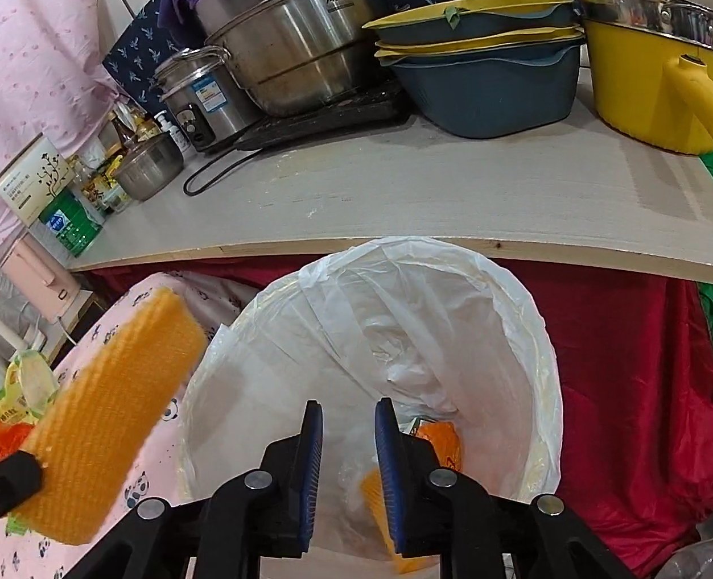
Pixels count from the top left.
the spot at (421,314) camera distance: 283 millimeters.
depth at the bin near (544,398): 147 millimeters.
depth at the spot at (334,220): 304 millimeters.
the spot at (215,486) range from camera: 203 millimeters.
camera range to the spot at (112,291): 833 millimeters.
